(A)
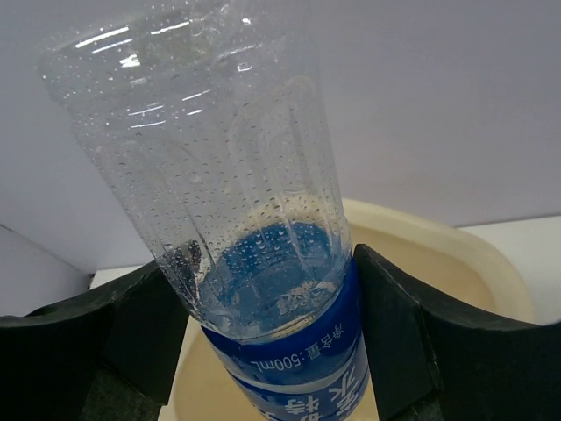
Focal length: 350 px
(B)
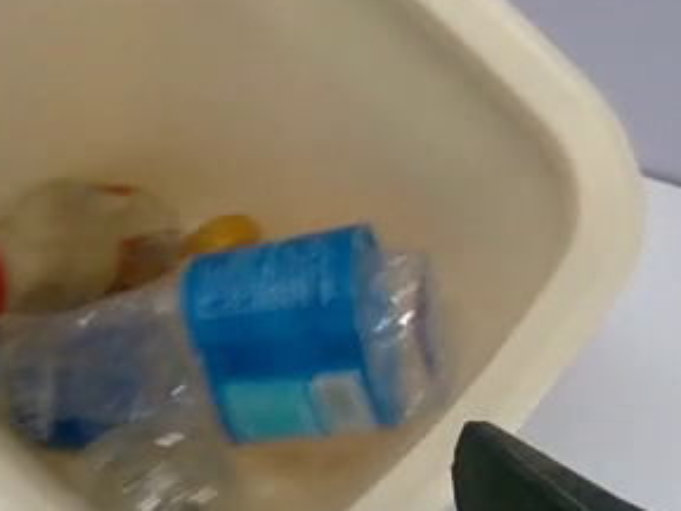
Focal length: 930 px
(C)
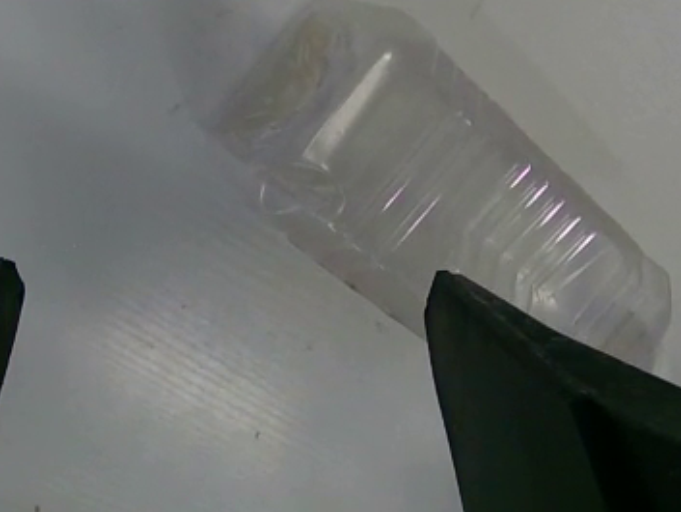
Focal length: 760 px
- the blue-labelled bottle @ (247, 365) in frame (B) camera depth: 31.2 centimeters
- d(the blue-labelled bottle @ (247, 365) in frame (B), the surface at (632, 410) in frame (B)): 30.8 centimeters
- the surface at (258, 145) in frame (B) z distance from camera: 37.9 centimeters
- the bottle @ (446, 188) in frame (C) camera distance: 25.3 centimeters
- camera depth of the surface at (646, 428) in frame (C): 7.7 centimeters
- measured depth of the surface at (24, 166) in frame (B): 33.3 centimeters
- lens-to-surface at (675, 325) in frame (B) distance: 57.1 centimeters
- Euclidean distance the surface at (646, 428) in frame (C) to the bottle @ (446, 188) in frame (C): 18.0 centimeters
